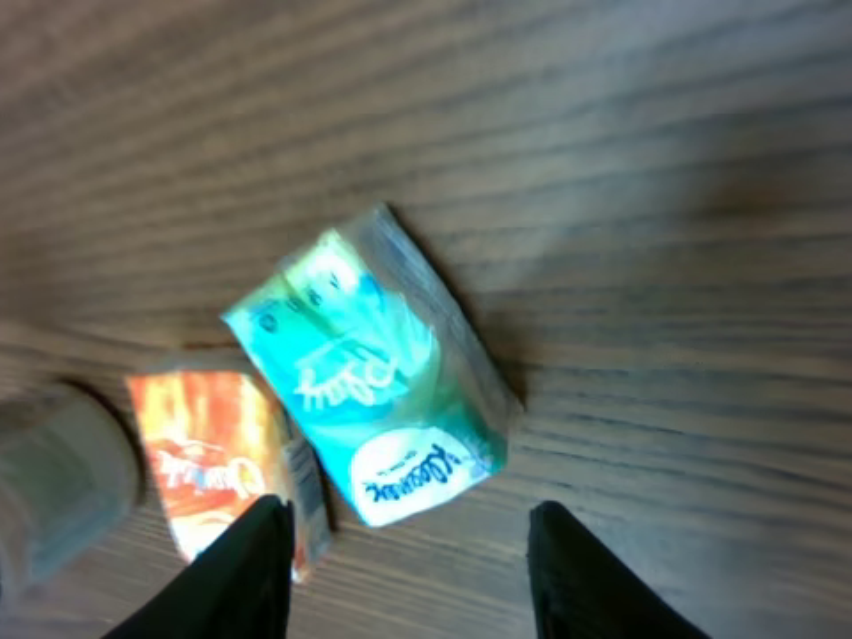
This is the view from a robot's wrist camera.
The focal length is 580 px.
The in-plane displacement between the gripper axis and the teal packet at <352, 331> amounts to 17 mm left and 11 mm up.
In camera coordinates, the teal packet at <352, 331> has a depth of 136 mm.
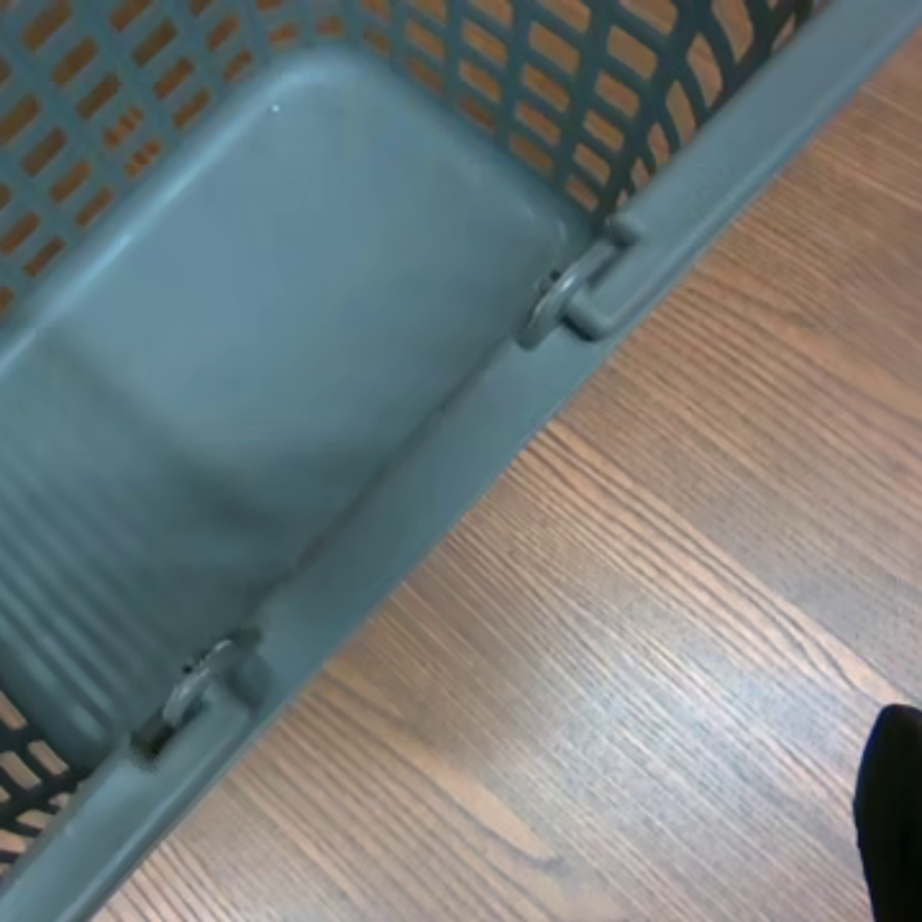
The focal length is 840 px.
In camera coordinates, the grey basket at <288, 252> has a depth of 444 mm.
